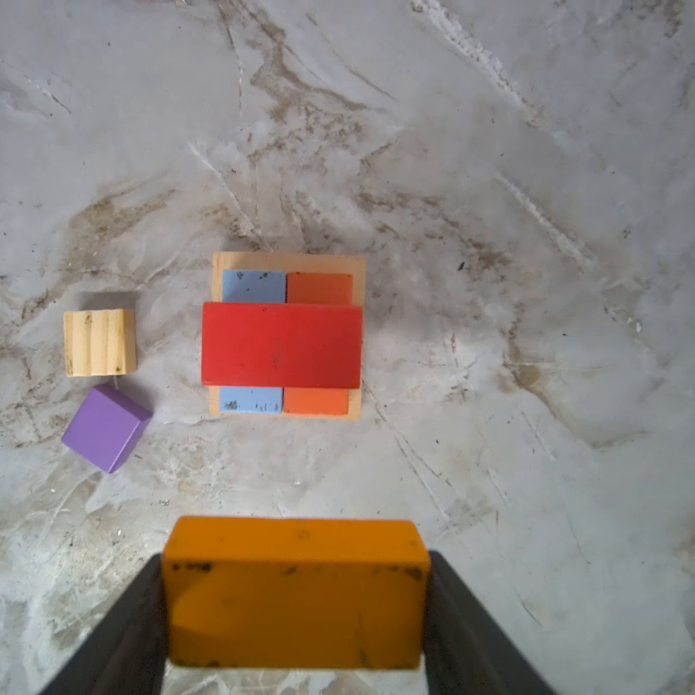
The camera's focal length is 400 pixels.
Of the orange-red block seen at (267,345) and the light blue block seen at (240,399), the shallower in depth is the orange-red block.
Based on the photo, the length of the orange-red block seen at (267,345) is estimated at 5.9 cm.
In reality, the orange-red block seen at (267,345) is 2.8 cm wide.
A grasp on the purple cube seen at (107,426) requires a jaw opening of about 3.1 cm.
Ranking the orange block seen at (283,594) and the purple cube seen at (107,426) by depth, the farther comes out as the purple cube.
